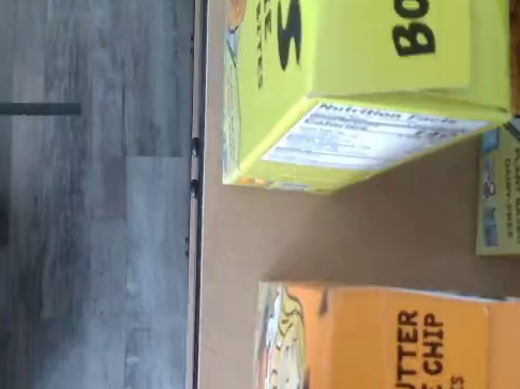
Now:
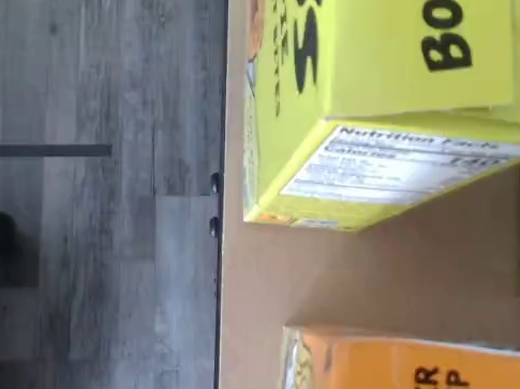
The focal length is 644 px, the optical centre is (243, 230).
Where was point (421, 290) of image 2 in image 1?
[386, 249]
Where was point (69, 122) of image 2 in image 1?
[37, 80]
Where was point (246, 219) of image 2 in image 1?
[224, 181]
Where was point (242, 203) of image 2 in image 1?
[222, 166]
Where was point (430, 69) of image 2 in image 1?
[399, 54]
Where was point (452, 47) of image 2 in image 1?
[419, 35]
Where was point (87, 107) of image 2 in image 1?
[56, 65]
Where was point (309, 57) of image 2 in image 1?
[292, 38]
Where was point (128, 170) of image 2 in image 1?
[98, 130]
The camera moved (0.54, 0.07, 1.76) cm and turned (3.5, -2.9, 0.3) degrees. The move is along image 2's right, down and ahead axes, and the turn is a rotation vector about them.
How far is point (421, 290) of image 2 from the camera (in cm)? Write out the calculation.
Same point in image 1: (386, 249)
Lens distortion: small
With the camera's turn undone = (386, 249) rotated by (-3.5, 2.9, -0.3) degrees = (421, 288)
Disparity in y = 288 - 290 = -2 px, too small to triangulate
Depth ≈ 26.8 cm
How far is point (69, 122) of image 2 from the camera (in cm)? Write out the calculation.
Same point in image 1: (37, 80)
Lens distortion: small
With the camera's turn undone = (37, 80) rotated by (-3.5, 2.9, -0.3) degrees = (74, 124)
Disparity in x = 74 - 69 = 5 px, too small to triangulate
Depth ≈ 101.4 cm
